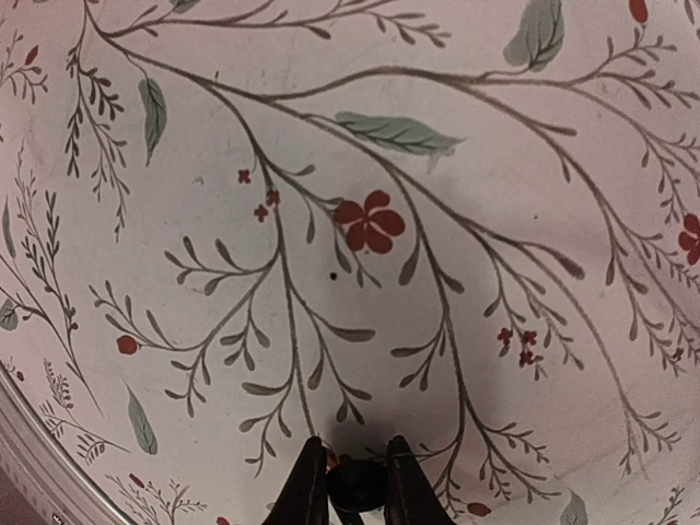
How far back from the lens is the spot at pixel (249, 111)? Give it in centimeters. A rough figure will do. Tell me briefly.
Relative to the camera, the spot at pixel (249, 111) sits at a depth of 9 centimeters.
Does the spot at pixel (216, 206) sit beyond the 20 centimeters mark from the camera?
Nope.
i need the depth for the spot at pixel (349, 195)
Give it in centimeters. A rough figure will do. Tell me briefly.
The z-distance from the camera to the spot at pixel (349, 195) is 9 centimeters.
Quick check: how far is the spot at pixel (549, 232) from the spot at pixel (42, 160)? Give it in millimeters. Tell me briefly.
Between the spot at pixel (549, 232) and the spot at pixel (42, 160), the distance is 171 millimeters.
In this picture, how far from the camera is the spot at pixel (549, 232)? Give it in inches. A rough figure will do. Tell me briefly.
From the lens, the spot at pixel (549, 232) is about 3 inches away.
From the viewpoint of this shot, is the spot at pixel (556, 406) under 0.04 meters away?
Nope.
